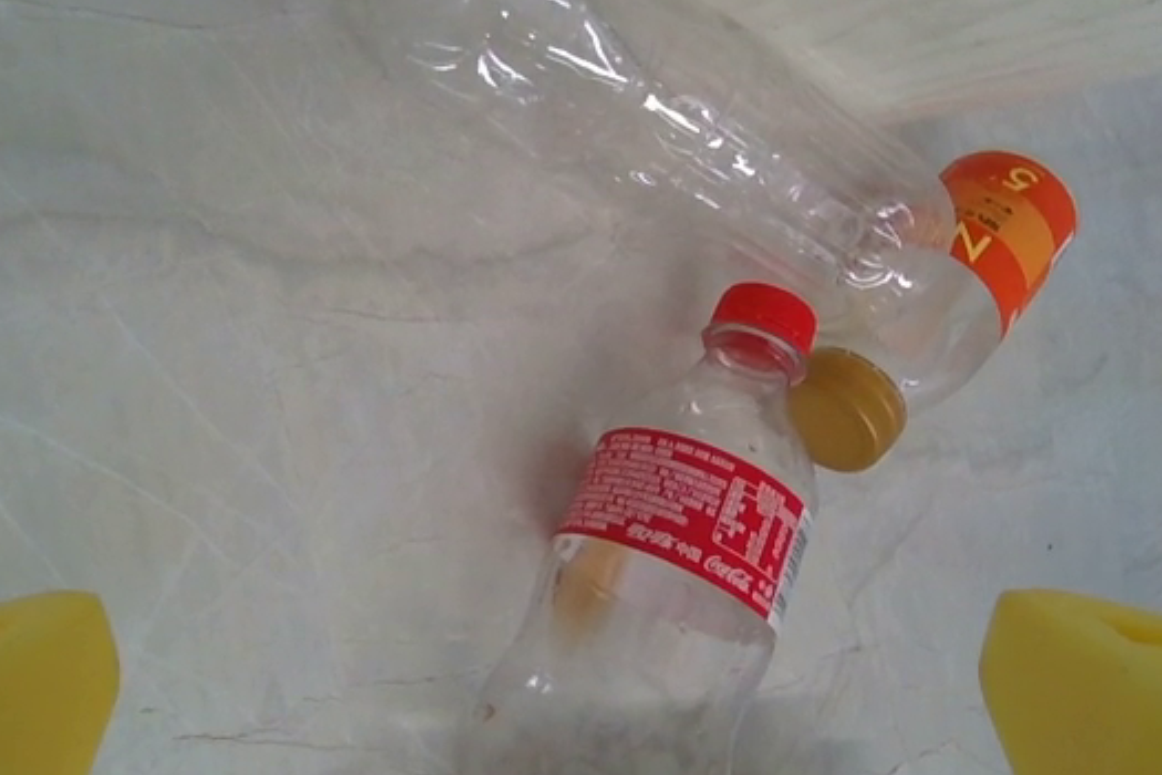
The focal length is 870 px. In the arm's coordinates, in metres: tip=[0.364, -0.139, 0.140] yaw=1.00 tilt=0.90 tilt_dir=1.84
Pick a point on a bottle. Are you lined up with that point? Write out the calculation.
Bottle: pixel (605, 720)
Where the gripper would land if lowered straight down: (180, 551)
Error right in the image: about 0.081 m
Error up in the image: about -0.039 m
Image right, in the arm's axes = (cos(yaw), sin(yaw)) = (cos(1.00), sin(1.00)) = (0.540, 0.841)
Image up, in the arm's axes = (-sin(yaw), cos(yaw)) = (-0.841, 0.540)
Move = error right * image right + error up * image up = 0.081 * (0.540, 0.841) + (-0.039) * (-0.841, 0.540) = (0.077, 0.047) m
New position = tip + move = (0.364, -0.139) + (0.077, 0.047) = (0.441, -0.092) m
Length of the move = sqrt(0.077^2 + 0.047^2) = 0.090 m
Lined up (within 0.02 m)? 0.090 >= 0.02, so no
